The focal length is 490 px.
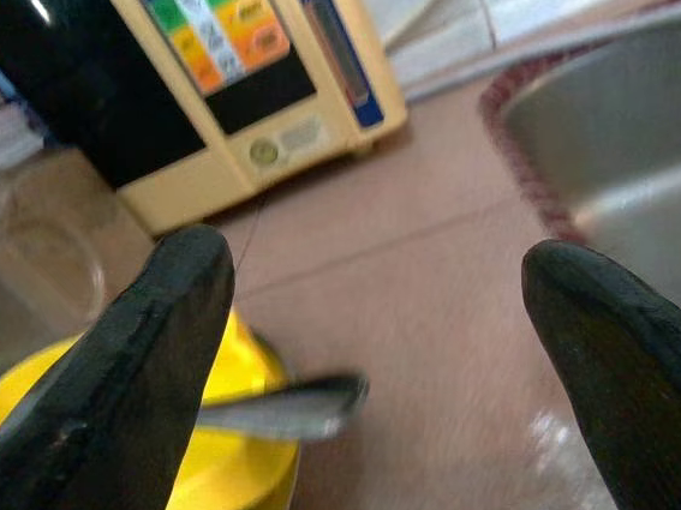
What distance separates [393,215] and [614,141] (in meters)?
0.238

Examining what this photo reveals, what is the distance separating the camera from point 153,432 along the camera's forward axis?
69 millimetres

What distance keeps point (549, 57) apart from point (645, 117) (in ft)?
0.312

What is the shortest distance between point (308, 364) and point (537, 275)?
0.139 meters

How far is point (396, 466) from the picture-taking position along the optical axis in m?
0.159

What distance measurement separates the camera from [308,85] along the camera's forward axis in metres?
0.310

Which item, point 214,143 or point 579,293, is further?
point 214,143

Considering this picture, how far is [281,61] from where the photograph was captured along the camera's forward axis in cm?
30.2

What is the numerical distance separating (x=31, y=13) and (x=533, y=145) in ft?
1.151

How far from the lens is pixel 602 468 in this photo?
0.257 feet

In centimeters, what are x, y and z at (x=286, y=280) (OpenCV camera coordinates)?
(-3.1, 1.4, 28.1)

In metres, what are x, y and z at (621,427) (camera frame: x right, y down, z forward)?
(0.042, 0.026, 0.072)

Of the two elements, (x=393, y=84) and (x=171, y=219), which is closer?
(x=393, y=84)

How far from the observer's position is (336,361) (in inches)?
8.25

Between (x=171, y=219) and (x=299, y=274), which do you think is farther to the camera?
(x=171, y=219)

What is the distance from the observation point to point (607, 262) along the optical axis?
85 mm

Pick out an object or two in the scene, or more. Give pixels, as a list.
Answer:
- fork [288,402]

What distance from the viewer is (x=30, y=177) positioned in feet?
0.920
